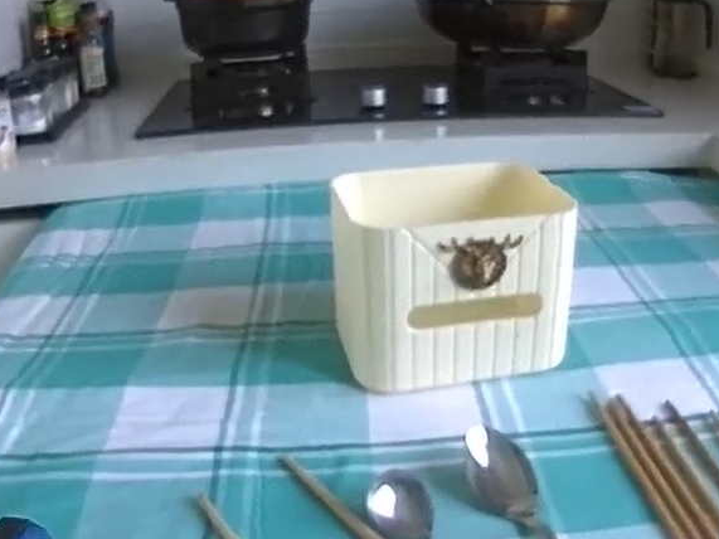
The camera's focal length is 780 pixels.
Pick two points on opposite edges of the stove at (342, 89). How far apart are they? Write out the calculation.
True span ~ 70.2 cm
Endpoints: (164, 97), (599, 79)
Span in pixels = sqrt((599 - 164)**2 + (97 - 79)**2) = 435 px
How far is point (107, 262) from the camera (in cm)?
76.6
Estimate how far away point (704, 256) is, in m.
0.750
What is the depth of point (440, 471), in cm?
46.4
